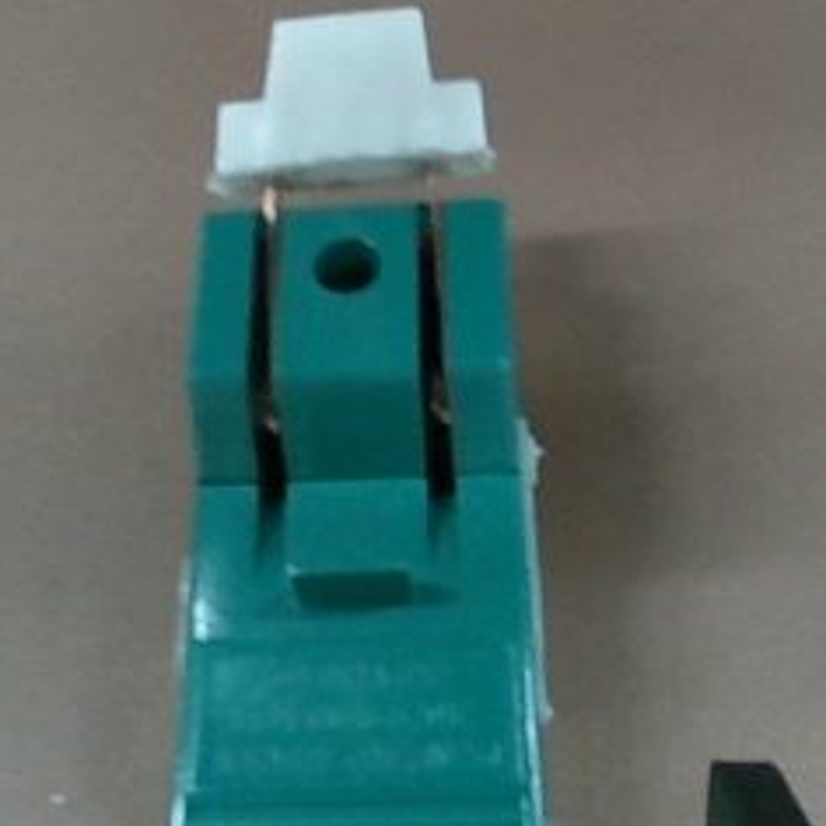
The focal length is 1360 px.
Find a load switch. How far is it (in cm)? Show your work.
Pixel: (355, 659)
Edges: (183, 577), (540, 577)
Span in the image = 540 − 183 = 357 px
Physical span ≈ 4.5 cm
Depth = focal length × physical span ÷ span in the image = 1360 × 4.5 ÷ 357 = 17.1 cm
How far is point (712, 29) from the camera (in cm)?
26.0
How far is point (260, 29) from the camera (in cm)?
26.8
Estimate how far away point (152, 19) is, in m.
0.272
